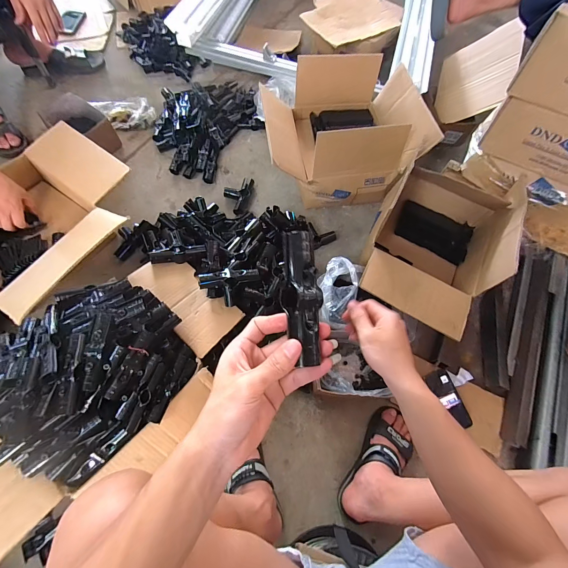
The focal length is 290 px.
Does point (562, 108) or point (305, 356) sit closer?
point (305, 356)

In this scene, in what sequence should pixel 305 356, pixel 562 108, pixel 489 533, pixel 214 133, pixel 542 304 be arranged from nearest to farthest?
pixel 305 356 → pixel 489 533 → pixel 562 108 → pixel 542 304 → pixel 214 133

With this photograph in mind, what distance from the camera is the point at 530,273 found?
0.905 m

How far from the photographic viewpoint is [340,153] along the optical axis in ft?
2.639

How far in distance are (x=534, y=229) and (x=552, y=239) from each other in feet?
0.246

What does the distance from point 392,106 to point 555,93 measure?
1.413ft

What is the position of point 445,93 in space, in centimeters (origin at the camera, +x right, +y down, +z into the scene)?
(63.7, -75.2, 116.2)

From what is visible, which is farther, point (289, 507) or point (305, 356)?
point (289, 507)

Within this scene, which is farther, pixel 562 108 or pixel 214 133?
pixel 214 133

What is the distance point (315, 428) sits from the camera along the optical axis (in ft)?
2.344

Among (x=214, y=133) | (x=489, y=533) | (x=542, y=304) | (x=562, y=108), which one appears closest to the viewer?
(x=489, y=533)

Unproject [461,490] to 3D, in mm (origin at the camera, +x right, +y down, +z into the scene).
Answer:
(211, 245, 350)

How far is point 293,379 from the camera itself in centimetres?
30.0

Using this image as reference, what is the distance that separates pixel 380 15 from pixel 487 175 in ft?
3.025

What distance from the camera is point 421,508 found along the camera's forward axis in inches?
20.69

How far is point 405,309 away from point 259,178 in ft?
2.115

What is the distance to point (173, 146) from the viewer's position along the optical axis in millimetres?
1011

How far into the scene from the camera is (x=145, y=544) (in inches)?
8.88

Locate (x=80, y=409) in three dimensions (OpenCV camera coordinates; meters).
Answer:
(-0.355, 0.219, 0.513)

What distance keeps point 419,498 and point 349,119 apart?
1.109 meters

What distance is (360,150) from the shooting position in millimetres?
816

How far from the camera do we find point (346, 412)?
28.97 inches

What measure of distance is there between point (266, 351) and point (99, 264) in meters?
0.729
